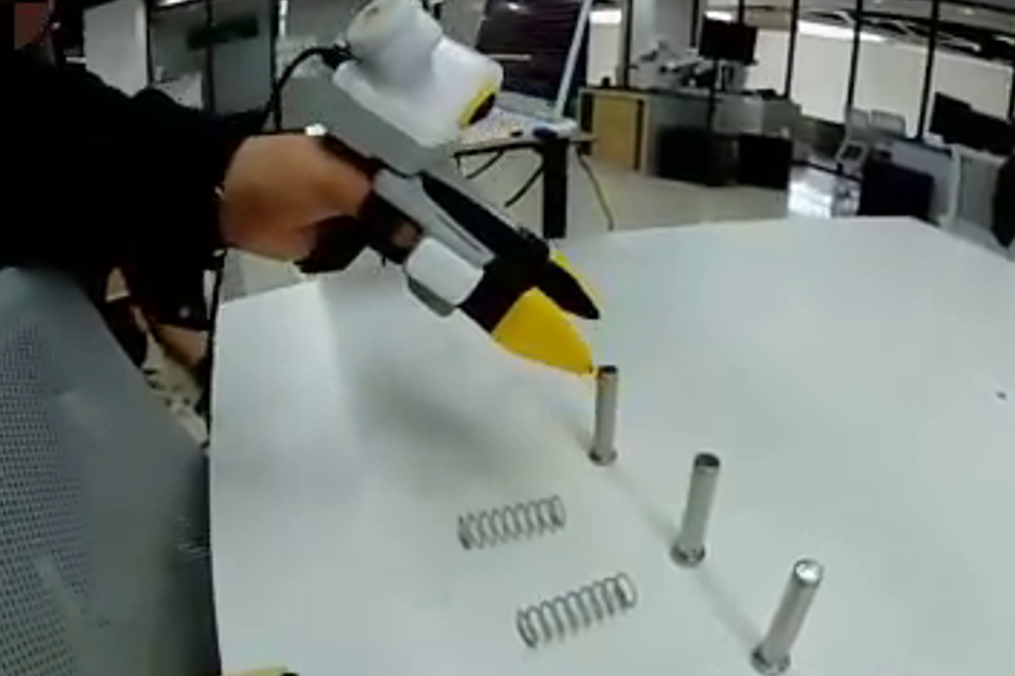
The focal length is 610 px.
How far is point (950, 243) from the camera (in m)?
0.900
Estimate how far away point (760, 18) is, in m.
5.007
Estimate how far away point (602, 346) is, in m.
0.475
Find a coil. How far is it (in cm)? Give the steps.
Location: (504, 524)
Edge pixels: (458, 534), (564, 511)
Apparent size = √((564 − 458)² + (534 − 511)²) = 108 px
Physical size ≈ 5.6 cm
Depth = focal length × physical size / apparent size = 610 × 5.6 / 108 = 31.6 cm
